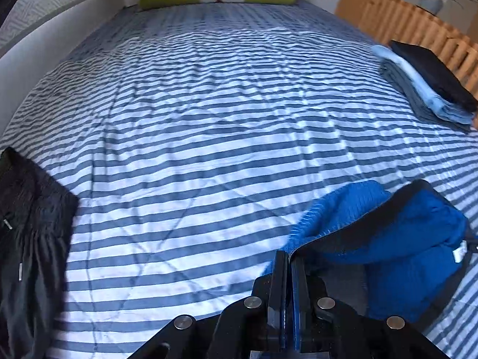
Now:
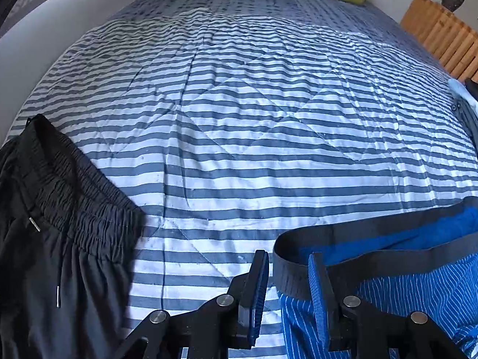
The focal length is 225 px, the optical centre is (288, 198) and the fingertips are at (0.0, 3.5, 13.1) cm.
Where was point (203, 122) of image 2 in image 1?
[124, 126]
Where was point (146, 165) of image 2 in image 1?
[81, 164]
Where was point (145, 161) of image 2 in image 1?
[80, 162]
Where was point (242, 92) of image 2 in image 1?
[156, 97]
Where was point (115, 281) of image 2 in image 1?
[56, 251]
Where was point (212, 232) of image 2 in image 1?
[123, 204]
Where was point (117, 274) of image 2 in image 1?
[59, 246]
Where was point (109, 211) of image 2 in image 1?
[54, 199]
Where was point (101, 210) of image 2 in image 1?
[49, 201]
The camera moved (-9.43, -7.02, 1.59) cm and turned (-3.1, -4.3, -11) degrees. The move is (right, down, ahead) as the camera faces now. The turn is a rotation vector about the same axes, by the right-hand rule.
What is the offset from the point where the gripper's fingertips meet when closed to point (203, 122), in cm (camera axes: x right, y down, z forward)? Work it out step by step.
Same point in image 1: (124, 126)
Lens distortion: too large to triangulate
Depth by eye ~ 24.5 cm
Right of the camera ~ -10.2 cm
Down from the camera ~ -9.1 cm
Offset = (right, down, depth) - fingertips = (-10.2, -9.1, 24.5) - (0.0, 3.5, 13.1) = (-10.2, -12.6, 11.4) cm
Would closing now pinch that exact spot? no
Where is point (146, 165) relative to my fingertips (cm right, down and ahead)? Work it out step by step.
Same point in image 1: (81, 164)
Lens distortion: too large to triangulate
Depth by eye ~ 19.8 cm
Right of the camera ~ -14.8 cm
Down from the camera ~ -3.4 cm
Offset = (right, down, depth) - fingertips = (-14.8, -3.4, 19.8) - (0.0, 3.5, 13.1) = (-14.8, -6.9, 6.7) cm
Would closing now pinch that exact spot? no
